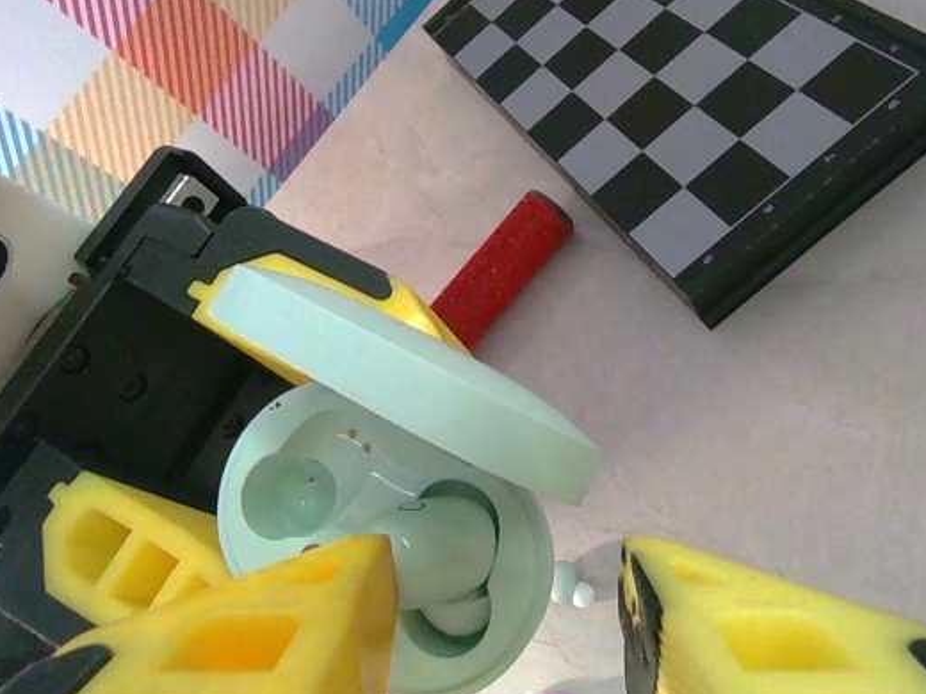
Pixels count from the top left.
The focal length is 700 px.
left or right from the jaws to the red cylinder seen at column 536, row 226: Right
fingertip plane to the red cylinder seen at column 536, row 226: 13.9 inches
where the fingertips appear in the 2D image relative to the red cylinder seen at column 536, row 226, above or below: Below
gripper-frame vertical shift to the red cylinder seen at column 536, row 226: Down 3.0 inches
